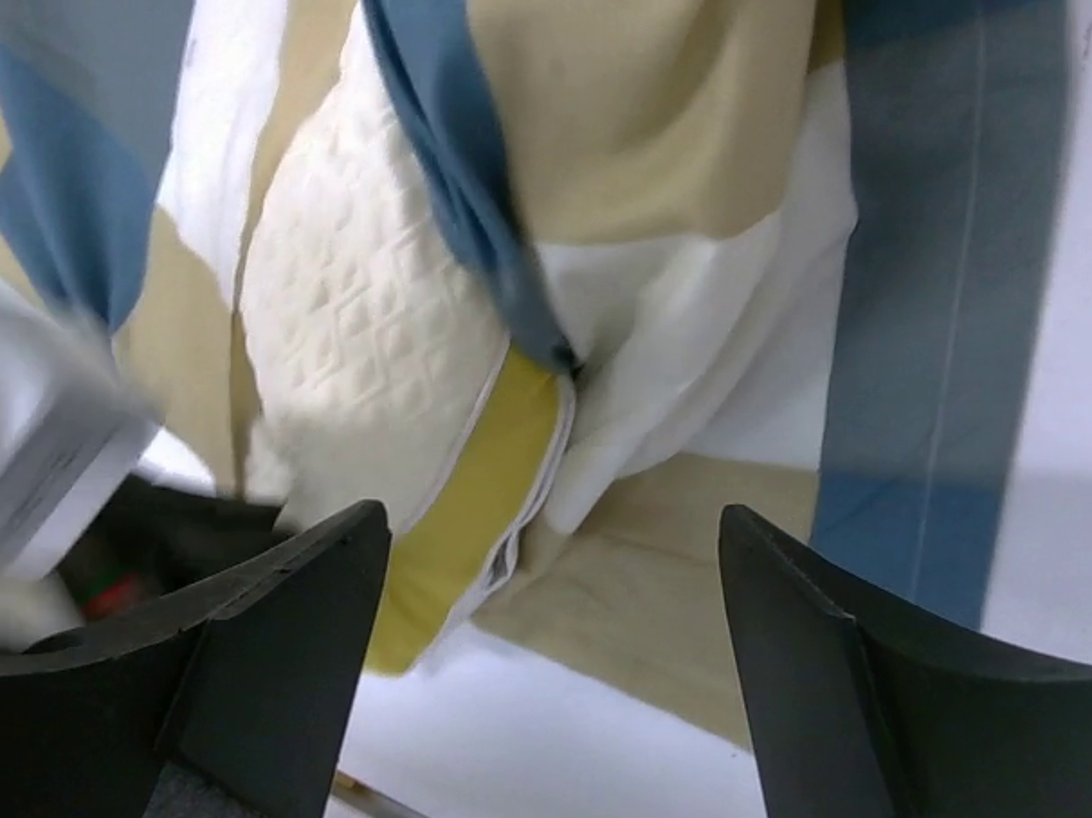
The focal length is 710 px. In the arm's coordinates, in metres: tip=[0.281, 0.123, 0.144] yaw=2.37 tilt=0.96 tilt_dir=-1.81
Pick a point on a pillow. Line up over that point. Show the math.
Pillow: pixel (400, 395)
Going straight down, the gripper lands at: (775, 457)
Error right in the picture: about -0.083 m
Error up in the picture: about 0.022 m
Picture right, in the arm's axes = (cos(yaw), sin(yaw)) = (cos(2.37), sin(2.37)) = (-0.717, 0.697)
Picture up, in the arm's axes = (-sin(yaw), cos(yaw)) = (-0.697, -0.717)
Move = error right * picture right + error up * picture up = -0.083 * (-0.717, 0.697) + 0.022 * (-0.697, -0.717) = (0.044, -0.074) m
Goal = tip + move = (0.281, 0.123) + (0.044, -0.074) = (0.325, 0.049) m
Distance to move = sqrt(0.044^2 + (-0.074)^2) = 0.086 m
Lined up to begin with (within 0.02 m)? 0.086 >= 0.02, so no
